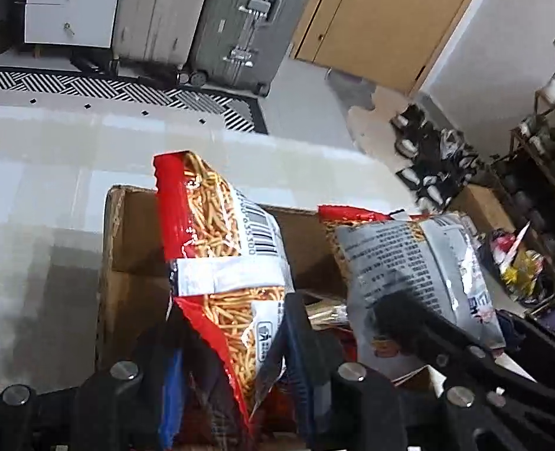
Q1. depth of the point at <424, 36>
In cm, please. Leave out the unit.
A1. 194.6

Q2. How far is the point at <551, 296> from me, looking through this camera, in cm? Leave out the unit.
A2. 119.5

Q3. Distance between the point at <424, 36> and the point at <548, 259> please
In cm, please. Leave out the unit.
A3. 152.3

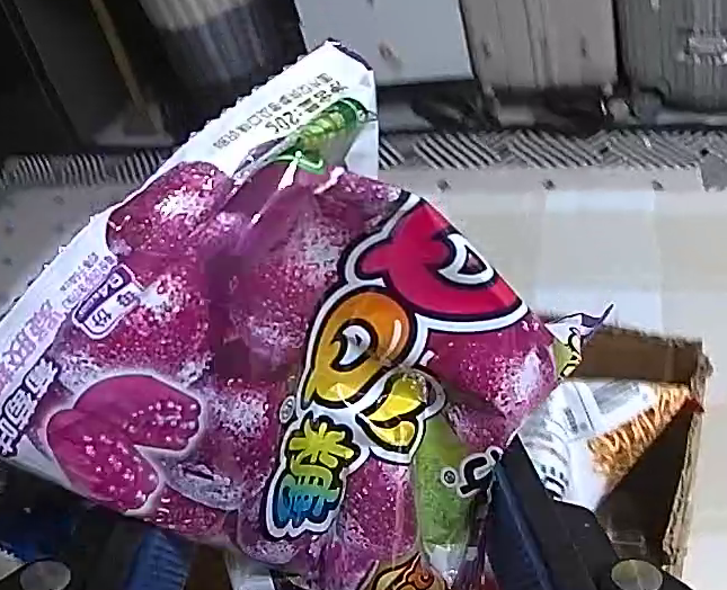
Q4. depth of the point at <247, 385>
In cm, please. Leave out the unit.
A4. 9.7

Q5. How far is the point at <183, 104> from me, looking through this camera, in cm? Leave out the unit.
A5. 172.2

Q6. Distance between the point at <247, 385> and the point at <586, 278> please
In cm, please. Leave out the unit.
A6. 32.0

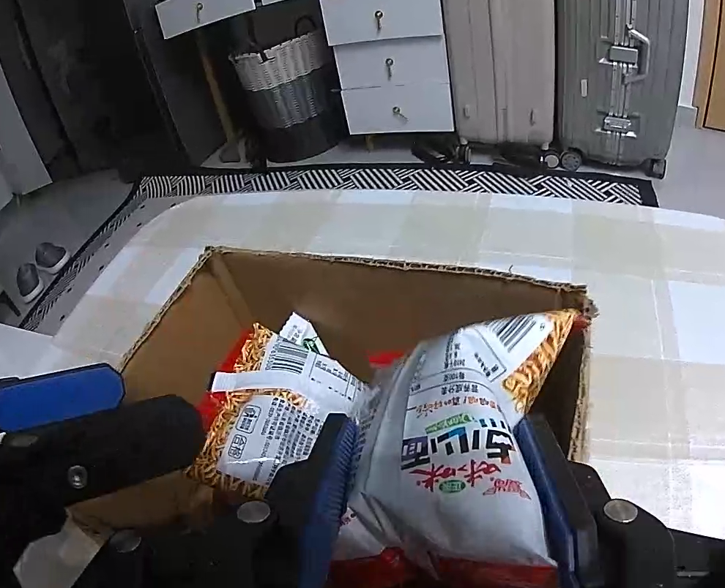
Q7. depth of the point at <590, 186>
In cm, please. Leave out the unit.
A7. 122.3

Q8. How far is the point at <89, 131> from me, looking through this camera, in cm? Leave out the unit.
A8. 181.7

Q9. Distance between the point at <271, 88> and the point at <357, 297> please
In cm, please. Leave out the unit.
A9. 143.9

